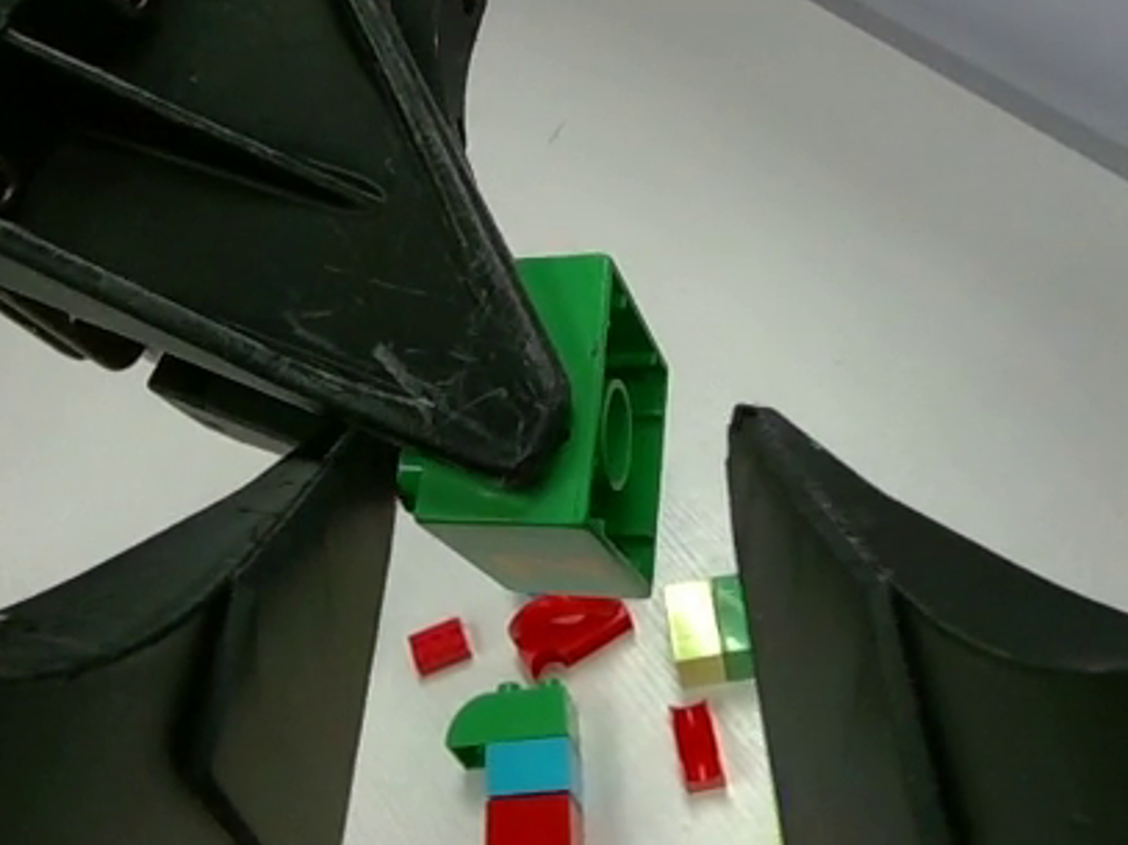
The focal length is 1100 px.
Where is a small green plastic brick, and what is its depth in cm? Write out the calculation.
Position in the image: (516, 710)
Edge pixels: (448, 739), (573, 702)
Apparent size = √((573 - 448)² + (739 - 702)²) = 130 px
Real size ≈ 4.9 cm
Depth = focal length · real size / apparent size = 1100 · 4.9 / 130 = 41.5 cm
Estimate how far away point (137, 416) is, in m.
0.579
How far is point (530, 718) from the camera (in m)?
0.412
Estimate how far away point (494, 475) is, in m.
0.111
